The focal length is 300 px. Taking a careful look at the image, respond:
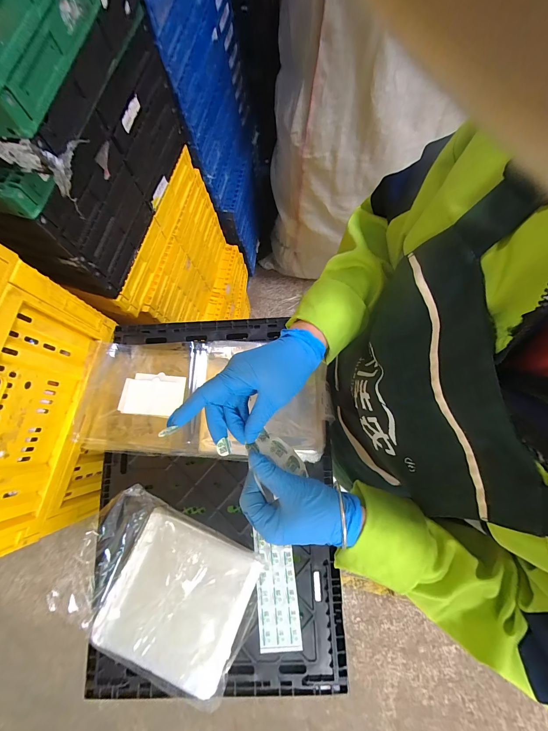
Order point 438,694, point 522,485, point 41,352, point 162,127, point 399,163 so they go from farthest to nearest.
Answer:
point 438,694, point 399,163, point 162,127, point 41,352, point 522,485

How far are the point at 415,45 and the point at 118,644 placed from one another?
4.010ft

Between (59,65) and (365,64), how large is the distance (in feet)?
2.13

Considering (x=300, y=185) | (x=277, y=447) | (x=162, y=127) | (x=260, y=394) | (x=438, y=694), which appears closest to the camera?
(x=260, y=394)

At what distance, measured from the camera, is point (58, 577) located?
1.23 meters

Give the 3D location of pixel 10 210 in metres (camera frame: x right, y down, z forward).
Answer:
(-0.328, -0.193, 0.378)

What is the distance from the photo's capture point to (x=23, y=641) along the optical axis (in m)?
1.16

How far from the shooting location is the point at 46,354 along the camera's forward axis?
44.6 centimetres

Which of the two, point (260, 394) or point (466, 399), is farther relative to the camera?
point (260, 394)

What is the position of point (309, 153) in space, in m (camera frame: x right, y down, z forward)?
(0.096, -0.565, 0.804)

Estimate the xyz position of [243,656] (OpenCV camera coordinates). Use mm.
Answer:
(-45, 439, 445)

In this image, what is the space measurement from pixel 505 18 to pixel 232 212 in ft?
2.42

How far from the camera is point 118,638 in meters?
0.44

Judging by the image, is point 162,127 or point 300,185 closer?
point 162,127

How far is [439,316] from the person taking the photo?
0.25 m

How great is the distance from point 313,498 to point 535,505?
0.574 feet

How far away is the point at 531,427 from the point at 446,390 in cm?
5.8

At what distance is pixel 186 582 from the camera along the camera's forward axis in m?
0.45

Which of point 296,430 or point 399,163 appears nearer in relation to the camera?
point 296,430

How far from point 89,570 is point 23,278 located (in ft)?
1.46

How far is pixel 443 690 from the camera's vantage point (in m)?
1.11

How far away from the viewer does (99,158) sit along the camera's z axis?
45.2 cm

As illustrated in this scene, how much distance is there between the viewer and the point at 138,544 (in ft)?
1.56
